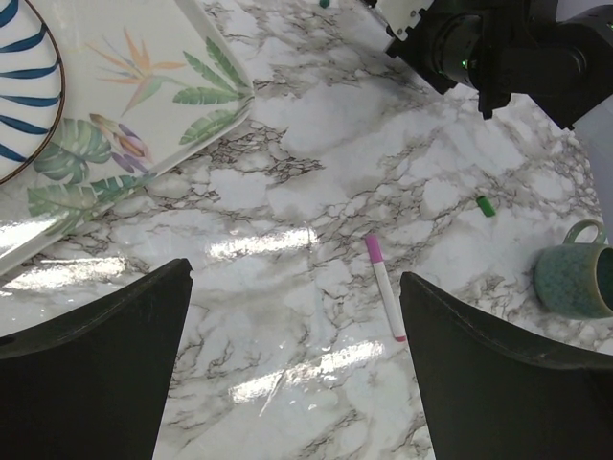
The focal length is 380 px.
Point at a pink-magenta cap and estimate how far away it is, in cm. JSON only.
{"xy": [371, 240], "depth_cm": 42.0}
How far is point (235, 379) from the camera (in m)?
0.338
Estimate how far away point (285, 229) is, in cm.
38.2
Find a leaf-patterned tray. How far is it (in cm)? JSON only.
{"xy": [154, 95], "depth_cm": 33.7}
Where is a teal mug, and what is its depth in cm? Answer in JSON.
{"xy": [573, 272], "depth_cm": 48.8}
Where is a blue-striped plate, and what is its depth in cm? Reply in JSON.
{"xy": [33, 81], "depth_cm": 28.3}
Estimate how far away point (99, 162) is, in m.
0.308
